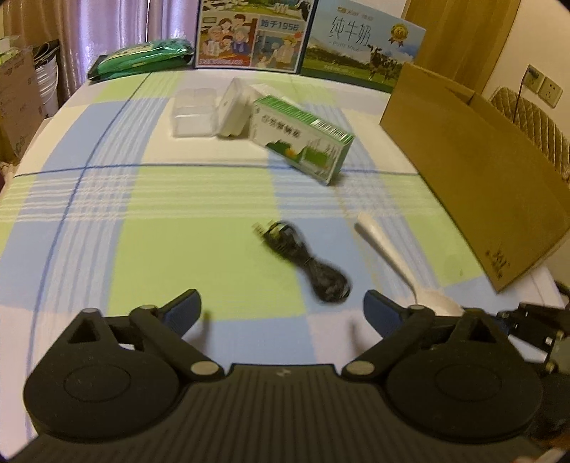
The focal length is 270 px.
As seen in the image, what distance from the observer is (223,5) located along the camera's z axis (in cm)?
35.3

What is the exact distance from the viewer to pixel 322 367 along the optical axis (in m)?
0.061

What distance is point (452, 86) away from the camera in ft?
1.194

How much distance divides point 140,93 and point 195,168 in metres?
0.236

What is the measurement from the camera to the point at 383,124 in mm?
412

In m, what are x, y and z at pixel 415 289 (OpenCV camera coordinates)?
(0.122, 0.057, 0.219)

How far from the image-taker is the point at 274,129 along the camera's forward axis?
11.07 inches

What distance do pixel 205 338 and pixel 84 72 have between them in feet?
5.231

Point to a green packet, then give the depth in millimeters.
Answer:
[142, 57], 383 millimeters

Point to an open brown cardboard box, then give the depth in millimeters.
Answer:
[473,171], 254 millimeters

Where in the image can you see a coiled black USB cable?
(306, 263)

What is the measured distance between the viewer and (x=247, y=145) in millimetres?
309

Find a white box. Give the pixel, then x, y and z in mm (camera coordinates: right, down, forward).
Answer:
[233, 106], at (-56, -136, 274)

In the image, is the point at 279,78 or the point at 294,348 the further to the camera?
the point at 279,78

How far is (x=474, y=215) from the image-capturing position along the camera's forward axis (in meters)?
0.262

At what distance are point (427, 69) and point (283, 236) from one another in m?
0.819

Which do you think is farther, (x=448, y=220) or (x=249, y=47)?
(x=249, y=47)

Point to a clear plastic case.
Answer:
[194, 112]

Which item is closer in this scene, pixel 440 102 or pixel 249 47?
pixel 440 102

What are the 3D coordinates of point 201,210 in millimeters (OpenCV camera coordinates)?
(-75, -16, 235)

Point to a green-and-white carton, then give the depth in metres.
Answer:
(303, 142), 0.275 metres

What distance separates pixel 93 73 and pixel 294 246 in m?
0.506

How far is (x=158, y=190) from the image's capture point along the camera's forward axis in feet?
0.784
